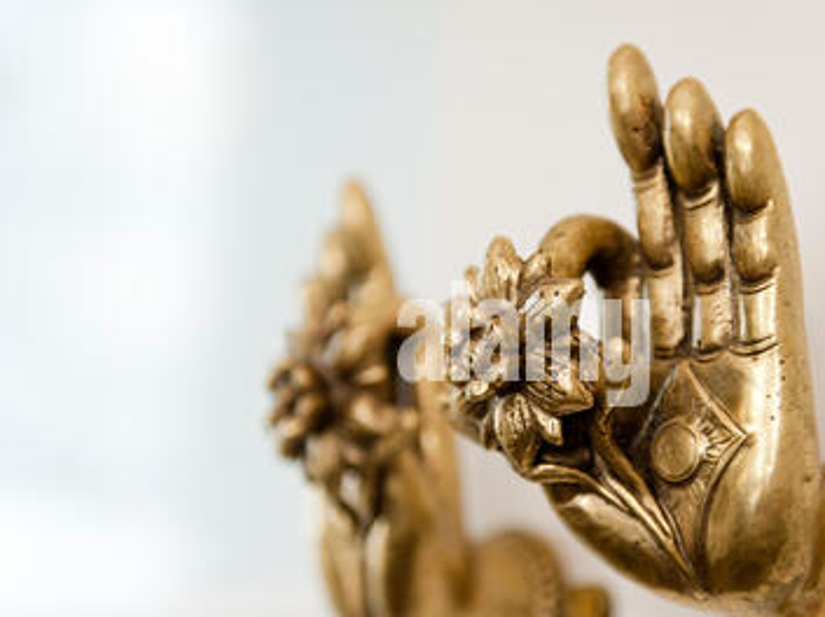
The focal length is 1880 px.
What's the range from the camera to the carved lotus flower @ (517, 358)? Round it.
approximately 40 centimeters
Find the distance between the spot at (405, 503) and the camera. Round it.
approximately 54 centimeters
Need depth of the spot at (662, 302) from the camera. Round it.
approximately 43 centimeters
Please identify which of the spot at (354, 487) and the spot at (685, 590) is nearest the camera.
the spot at (685, 590)
